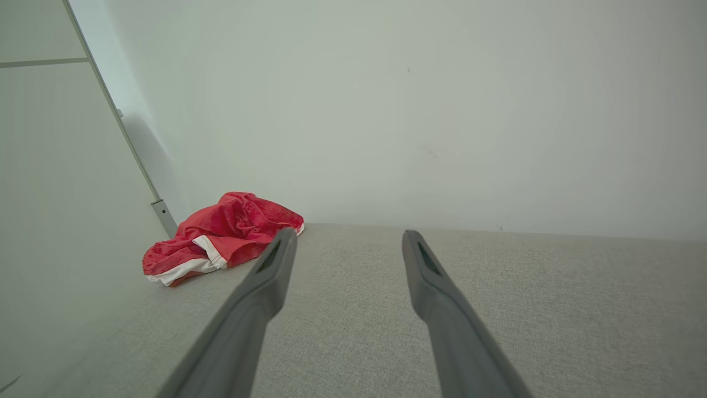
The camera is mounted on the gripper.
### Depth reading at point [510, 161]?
50.0 centimetres.

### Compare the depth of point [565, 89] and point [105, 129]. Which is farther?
Point [105, 129].

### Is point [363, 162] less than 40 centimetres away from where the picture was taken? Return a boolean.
False

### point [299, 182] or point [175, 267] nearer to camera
Point [175, 267].

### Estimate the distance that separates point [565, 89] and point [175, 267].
66.7 centimetres.

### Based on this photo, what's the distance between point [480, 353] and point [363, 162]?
61.7 centimetres.

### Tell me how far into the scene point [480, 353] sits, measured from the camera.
6.4 centimetres.

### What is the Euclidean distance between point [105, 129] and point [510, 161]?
121.8 centimetres.

